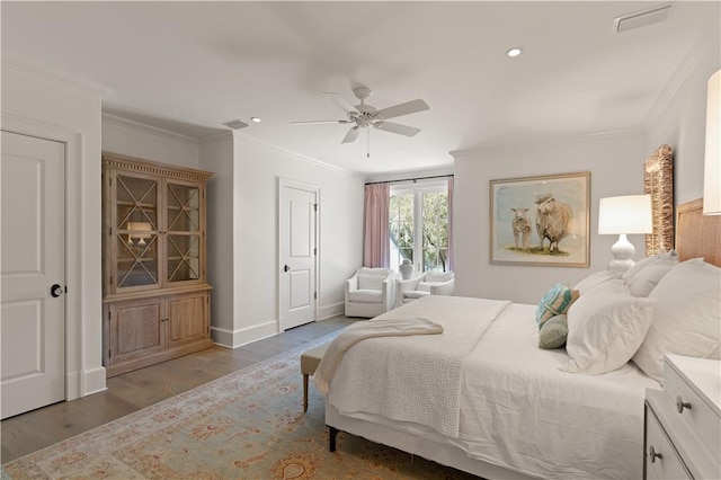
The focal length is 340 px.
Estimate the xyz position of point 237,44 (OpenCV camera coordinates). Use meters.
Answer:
(-0.82, -1.30, 2.29)

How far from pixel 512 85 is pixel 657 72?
105 cm

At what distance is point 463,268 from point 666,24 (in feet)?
11.3

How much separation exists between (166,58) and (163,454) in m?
2.68

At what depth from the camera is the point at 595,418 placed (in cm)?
144

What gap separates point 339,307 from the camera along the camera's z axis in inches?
247

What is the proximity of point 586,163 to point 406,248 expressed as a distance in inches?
127

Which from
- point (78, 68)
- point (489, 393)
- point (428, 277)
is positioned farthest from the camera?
point (428, 277)

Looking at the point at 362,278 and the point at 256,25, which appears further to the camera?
the point at 362,278

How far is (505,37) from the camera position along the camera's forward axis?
87.1 inches

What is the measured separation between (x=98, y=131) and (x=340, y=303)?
436cm

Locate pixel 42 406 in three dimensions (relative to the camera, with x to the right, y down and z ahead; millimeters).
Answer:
(-2511, 1311, 2711)

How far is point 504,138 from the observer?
4.35 metres

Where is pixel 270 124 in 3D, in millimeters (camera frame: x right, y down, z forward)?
(-1007, -1299, 3865)

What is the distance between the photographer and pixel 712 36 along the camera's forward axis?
2047 mm

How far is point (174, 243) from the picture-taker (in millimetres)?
4051

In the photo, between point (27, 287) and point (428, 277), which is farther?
point (428, 277)

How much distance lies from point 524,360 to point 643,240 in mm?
3399

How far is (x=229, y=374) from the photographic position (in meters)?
3.40

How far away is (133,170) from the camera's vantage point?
356 cm

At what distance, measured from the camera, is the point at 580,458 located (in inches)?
57.1

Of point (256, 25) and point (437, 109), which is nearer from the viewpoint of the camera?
point (256, 25)

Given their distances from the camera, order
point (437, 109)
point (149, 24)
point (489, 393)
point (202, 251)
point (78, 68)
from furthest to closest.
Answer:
point (202, 251) > point (437, 109) > point (78, 68) > point (149, 24) > point (489, 393)
